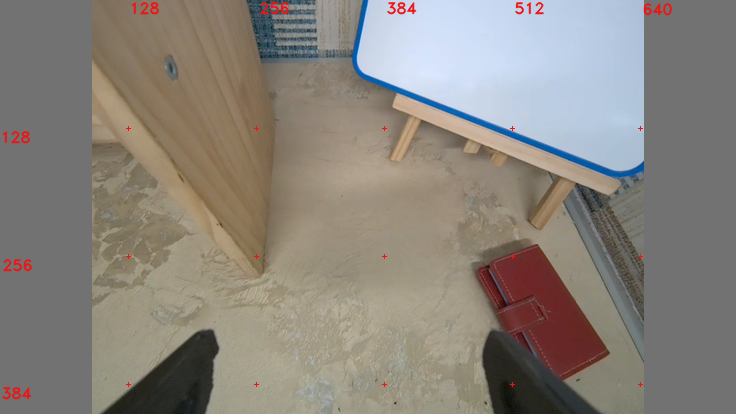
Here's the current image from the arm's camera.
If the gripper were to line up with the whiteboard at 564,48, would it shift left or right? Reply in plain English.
With respect to the fingers, the whiteboard at 564,48 is located on the right.
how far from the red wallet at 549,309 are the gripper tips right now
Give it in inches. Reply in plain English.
The red wallet at 549,309 lies roughly 10.5 inches from the fingertips.
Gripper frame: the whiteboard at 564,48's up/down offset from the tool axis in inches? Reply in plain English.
To bring the jaws onto the whiteboard at 564,48 vertically in the wrist view, the gripper should travel 3.1 inches up.
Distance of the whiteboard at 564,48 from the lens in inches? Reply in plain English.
In camera coordinates, the whiteboard at 564,48 has a depth of 9.5 inches.
